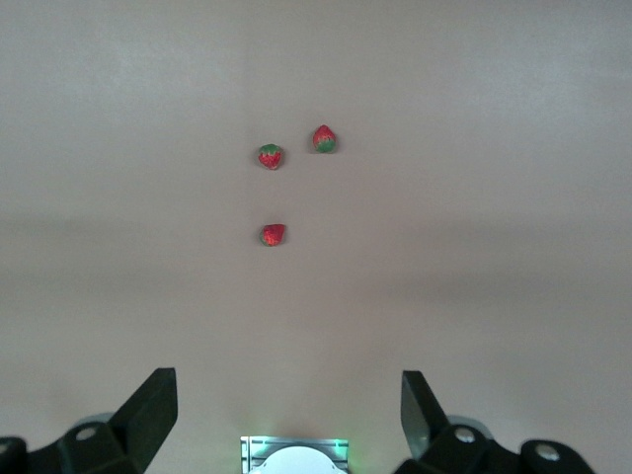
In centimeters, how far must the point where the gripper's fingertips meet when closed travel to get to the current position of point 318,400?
56.1

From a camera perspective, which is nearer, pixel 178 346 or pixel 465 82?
pixel 465 82

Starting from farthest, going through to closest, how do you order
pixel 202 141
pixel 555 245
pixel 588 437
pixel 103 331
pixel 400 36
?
pixel 588 437 > pixel 103 331 > pixel 555 245 > pixel 202 141 > pixel 400 36

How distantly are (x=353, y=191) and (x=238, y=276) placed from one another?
0.225 metres

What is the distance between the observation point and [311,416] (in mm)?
686

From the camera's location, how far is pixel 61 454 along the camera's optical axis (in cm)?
9.7

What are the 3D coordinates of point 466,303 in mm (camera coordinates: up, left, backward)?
(-106, -241, -620)

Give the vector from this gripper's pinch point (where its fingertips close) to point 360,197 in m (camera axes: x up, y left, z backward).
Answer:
(0.122, -0.074, -0.408)

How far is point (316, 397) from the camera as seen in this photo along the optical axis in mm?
675

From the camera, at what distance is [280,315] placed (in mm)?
629

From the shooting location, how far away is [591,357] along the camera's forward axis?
2.125ft

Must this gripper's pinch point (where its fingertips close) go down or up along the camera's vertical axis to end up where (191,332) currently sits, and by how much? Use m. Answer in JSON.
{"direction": "down", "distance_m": 0.097}

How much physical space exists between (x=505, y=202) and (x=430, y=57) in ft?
0.783

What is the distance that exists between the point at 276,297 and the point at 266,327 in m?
0.057

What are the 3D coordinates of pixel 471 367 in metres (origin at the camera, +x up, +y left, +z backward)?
(-0.223, -0.264, -0.655)

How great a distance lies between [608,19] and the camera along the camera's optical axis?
50.2cm

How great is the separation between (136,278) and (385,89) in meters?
0.478

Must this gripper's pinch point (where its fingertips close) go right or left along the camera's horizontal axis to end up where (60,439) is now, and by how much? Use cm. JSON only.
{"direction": "left", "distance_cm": 5.8}

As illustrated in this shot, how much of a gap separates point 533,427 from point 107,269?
0.792 meters

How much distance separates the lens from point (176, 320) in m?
0.631

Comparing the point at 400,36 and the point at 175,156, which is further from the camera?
the point at 175,156

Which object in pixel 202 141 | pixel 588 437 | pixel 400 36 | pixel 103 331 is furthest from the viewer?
pixel 588 437

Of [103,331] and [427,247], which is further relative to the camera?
[103,331]

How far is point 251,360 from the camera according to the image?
0.653 m

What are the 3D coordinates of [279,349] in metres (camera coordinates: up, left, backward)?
(-0.187, 0.065, -0.646)

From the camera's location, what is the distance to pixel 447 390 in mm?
669

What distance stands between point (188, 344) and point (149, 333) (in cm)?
6.6
